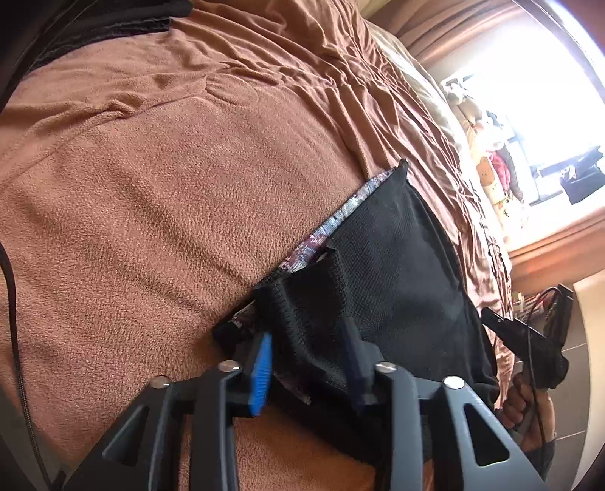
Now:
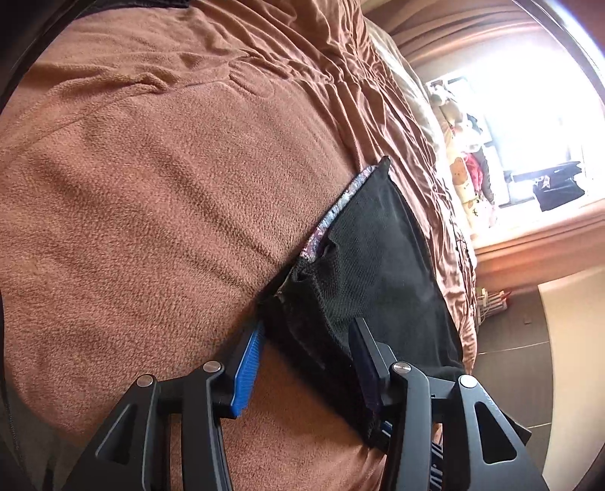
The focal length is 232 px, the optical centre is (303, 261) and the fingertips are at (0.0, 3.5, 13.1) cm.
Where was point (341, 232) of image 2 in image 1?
[345, 241]
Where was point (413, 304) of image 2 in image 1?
[437, 318]
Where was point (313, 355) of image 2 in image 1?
[291, 388]
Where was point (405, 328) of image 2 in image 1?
[428, 345]
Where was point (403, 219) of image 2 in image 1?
[426, 226]
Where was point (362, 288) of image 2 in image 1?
[373, 303]
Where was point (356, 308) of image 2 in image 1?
[364, 325]
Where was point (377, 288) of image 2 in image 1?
[391, 302]
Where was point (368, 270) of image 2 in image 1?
[381, 282]
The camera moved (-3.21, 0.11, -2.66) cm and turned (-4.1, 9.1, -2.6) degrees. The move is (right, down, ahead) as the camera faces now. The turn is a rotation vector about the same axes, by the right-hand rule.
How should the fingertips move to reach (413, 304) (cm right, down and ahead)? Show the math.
Same point in image 1: (437, 318)
Lens distortion: too large to triangulate
Estimated depth ~ 26.5 cm
Right of the camera ~ 13.8 cm
Down from the camera ~ 5.4 cm
From the fingertips = (right, down, depth) - fingertips = (13.8, 5.4, 26.5) - (0.0, 3.5, 13.1) = (13.8, 1.9, 13.4) cm
Between the fingers? no
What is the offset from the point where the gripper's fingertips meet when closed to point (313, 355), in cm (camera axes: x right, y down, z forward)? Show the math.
Same point in image 1: (291, 388)
Lens distortion: significant, but it mostly cancels in the depth
With the camera's turn undone = (291, 388) rotated by (4.1, -9.1, 2.6) degrees = (249, 368)
Disparity in x = 249 - 313 = -64 px
Pixels from centre = 249 - 303 = -54 px
Depth = (focal length * move right - pixels from centre * move ahead) / disparity = (232 * (-3.21) - (-54) * (-2.66)) / (-64) = (-744.72 - 143.64) / (-64) = -888.36 / (-64) = 13.9 cm
Right of the camera ~ 0.6 cm
Down from the camera ~ 6.0 cm
From the fingertips = (right, down, depth) - fingertips = (0.6, 6.0, 13.9) - (0.0, 3.5, 13.1) = (0.6, 2.5, 0.8) cm
Between the fingers? no
